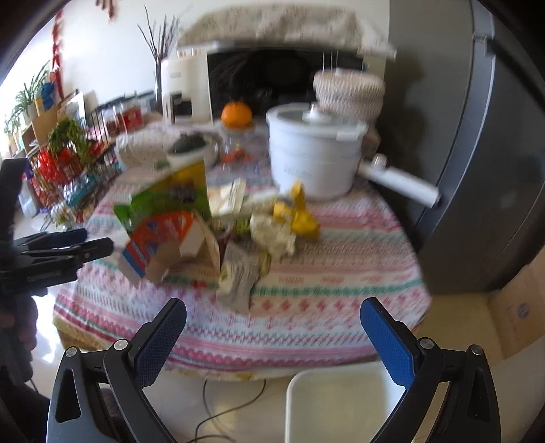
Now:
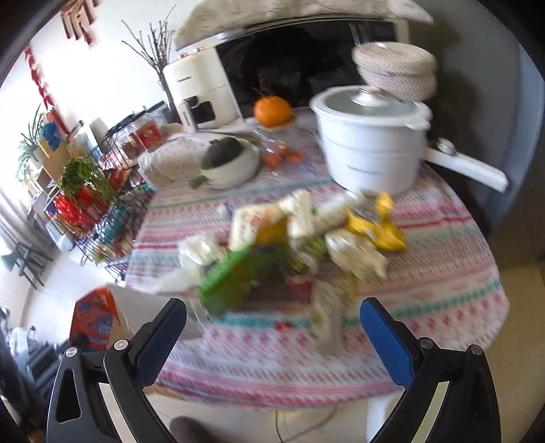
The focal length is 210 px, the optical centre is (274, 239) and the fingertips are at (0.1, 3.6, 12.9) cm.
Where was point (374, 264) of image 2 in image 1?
[286, 243]
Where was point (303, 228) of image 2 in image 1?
[232, 207]
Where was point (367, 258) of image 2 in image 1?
[281, 238]
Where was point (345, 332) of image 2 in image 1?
[253, 299]
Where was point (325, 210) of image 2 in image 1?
[255, 197]
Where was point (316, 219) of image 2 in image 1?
[246, 203]
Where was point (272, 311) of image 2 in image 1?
[196, 273]
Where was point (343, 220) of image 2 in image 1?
[269, 207]
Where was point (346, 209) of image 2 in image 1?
[275, 199]
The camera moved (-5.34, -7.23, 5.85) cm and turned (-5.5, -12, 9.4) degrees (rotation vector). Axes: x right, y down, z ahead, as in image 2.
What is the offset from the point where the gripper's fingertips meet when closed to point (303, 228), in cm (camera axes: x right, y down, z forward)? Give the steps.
Match in image 1: (232, 207)
Lens distortion: small
Corrected for the turn = (232, 207) rotated by (5.5, 12, -9.4) degrees = (270, 191)
Shift in y = 191 - 228 = -37 px
Pixels from centre = 191 - 239 = -48 px
Depth = (focal length × move down - pixels from centre × move ahead) / shift = (210 × (-7.23) - (-48) × 5.85) / (-37) = (-1518.3 - (-280.8)) / (-37) = -1237.5 / (-37) = 33.4 cm
Right of the camera = (x - centre x) × depth / focal length = (303 - 274) × 33.4 / 210 = 4.6 cm
Down from the camera = (y - centre y) × depth / focal length = (228 - 239) × 33.4 / 210 = -1.7 cm
Offset = (right, down, depth) - fingertips = (4.6, -1.7, 33.4) - (0.1, 3.6, 12.9) = (4.5, -5.3, 20.5) cm
Would closing now pinch that exact spot? no
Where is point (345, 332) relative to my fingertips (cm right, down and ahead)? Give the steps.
Match in image 1: (253, 299)
Lens distortion: too large to triangulate
Depth ≈ 26.5 cm
Right of the camera ≈ 10.1 cm
Down from the camera ≈ 13.3 cm
Offset = (right, down, depth) - fingertips = (10.1, 13.3, 26.5) - (0.1, 3.6, 12.9) = (10.0, 9.7, 13.6) cm
Would closing now pinch that exact spot? no
